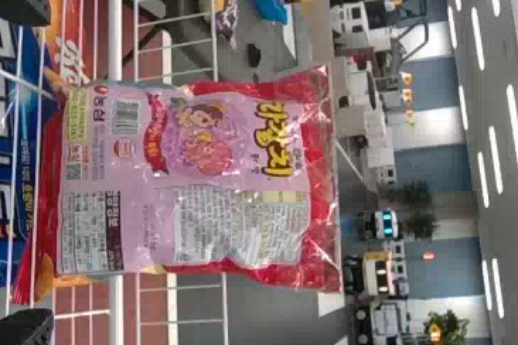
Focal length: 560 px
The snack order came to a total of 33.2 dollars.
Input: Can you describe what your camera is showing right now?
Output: I see, turned on its side, a pink and red snack packet with Korean writing on a white wire rack, with other packets nearby and a large room with robots and ceiling lights beyond.
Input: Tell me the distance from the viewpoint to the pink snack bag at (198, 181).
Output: 38.1 cm or so.
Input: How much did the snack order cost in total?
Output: 33.2 dollars
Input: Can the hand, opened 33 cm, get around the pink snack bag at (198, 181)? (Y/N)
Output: Y
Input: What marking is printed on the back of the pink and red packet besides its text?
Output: It has a barcode and a cartoon character printed on it.
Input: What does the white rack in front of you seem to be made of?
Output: White-coated metal wire
